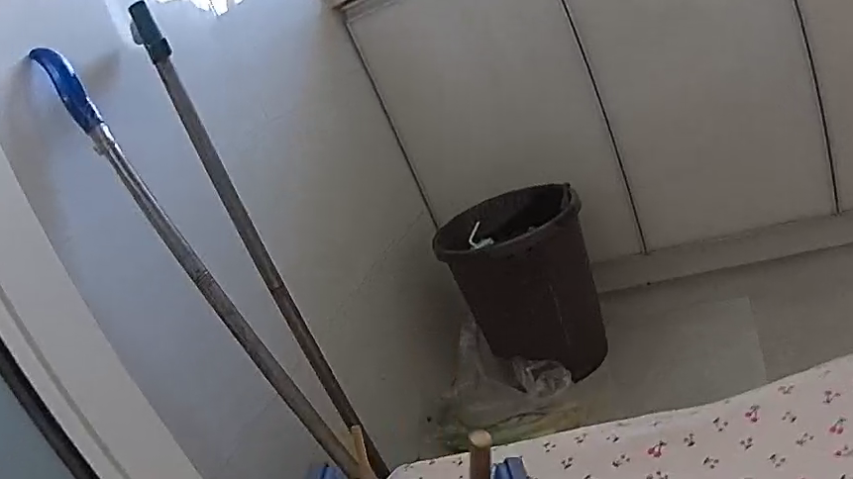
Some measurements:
> Does the dark bin measure wider than 20 inches across?
Nope.
> I want to know how far the dark bin is from the camera. I need it in inches. A rough figure will do. Number only.
37
